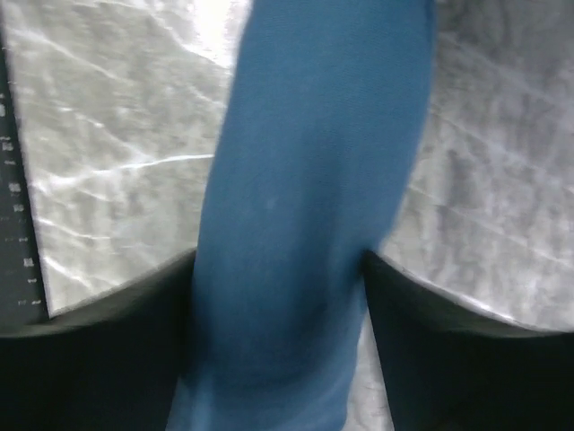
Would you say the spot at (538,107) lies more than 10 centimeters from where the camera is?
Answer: yep
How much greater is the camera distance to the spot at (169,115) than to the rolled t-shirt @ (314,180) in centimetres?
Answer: About 5.2 centimeters.
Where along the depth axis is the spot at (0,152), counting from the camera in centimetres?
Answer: Approximately 17.4 centimeters.
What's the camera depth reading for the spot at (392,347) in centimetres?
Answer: 9.5 centimeters, roughly.
